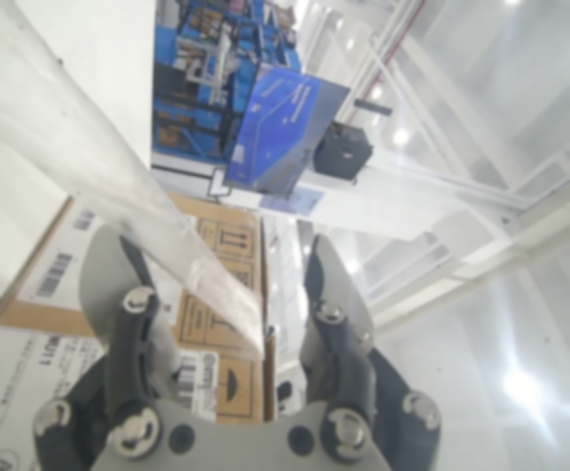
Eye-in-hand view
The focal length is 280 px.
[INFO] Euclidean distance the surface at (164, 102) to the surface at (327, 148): 2.13 m
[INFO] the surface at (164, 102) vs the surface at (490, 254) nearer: the surface at (164, 102)
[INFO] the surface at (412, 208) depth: 4.42 m
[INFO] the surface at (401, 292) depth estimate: 4.53 m
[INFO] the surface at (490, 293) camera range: 4.15 m
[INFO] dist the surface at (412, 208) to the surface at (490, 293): 1.57 m
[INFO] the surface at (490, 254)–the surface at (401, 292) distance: 1.24 m
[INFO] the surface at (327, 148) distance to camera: 3.89 m
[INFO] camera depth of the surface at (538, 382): 3.48 m
